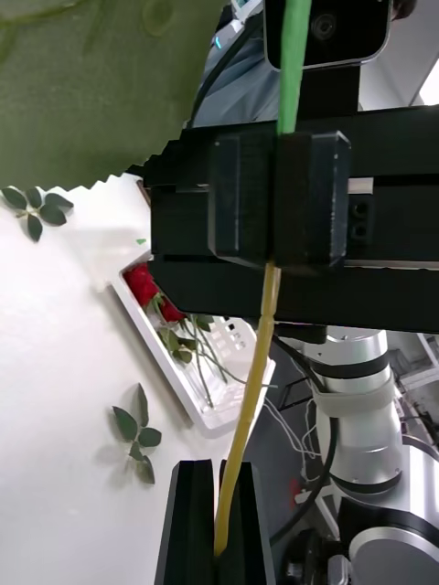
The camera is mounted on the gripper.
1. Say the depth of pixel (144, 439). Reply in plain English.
Pixel (144, 439) sits 54.0 centimetres from the camera.
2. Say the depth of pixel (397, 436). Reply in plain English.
Pixel (397, 436) sits 30.9 centimetres from the camera.
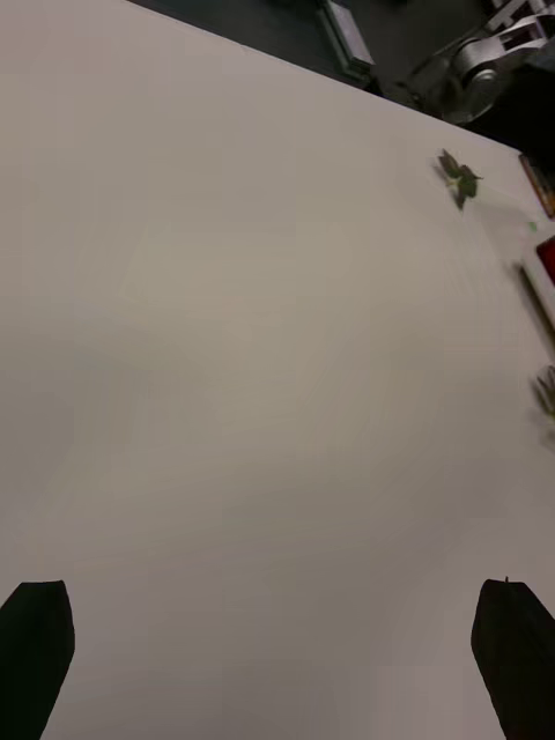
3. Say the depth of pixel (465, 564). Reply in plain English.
Pixel (465, 564) sits 41.5 centimetres from the camera.
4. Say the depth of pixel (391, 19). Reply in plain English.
Pixel (391, 19) sits 309.5 centimetres from the camera.
